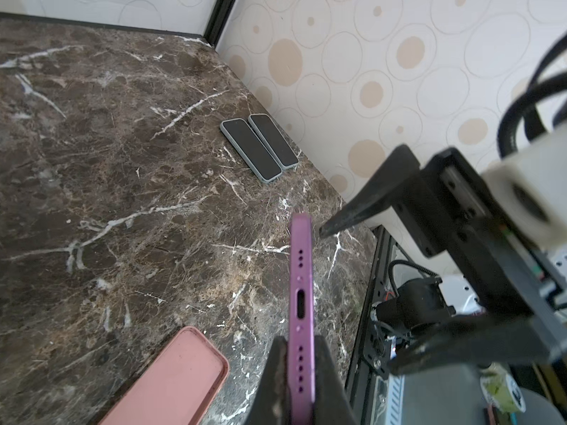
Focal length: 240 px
The depth of the spot at pixel (319, 193) minus the depth of the spot at pixel (289, 399) comes out to 0.538 meters.
The distance between the lens and the spot at pixel (547, 313) is 0.112 meters.
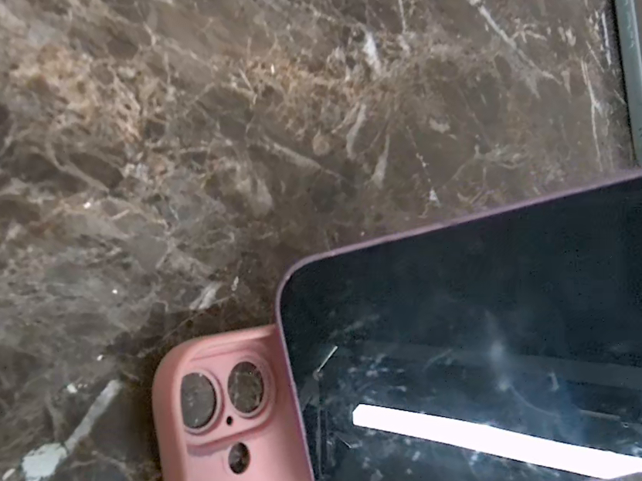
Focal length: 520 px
The distance between the lens and the spot at pixel (215, 124) is 0.154 meters.
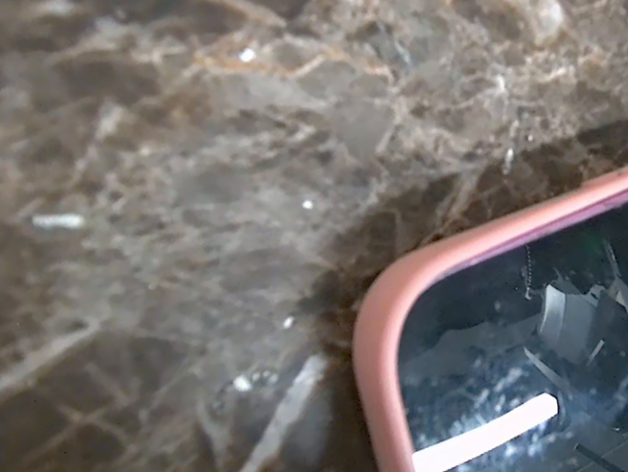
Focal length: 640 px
The distance between the lens and the spot at pixel (553, 226) is 0.096 meters.
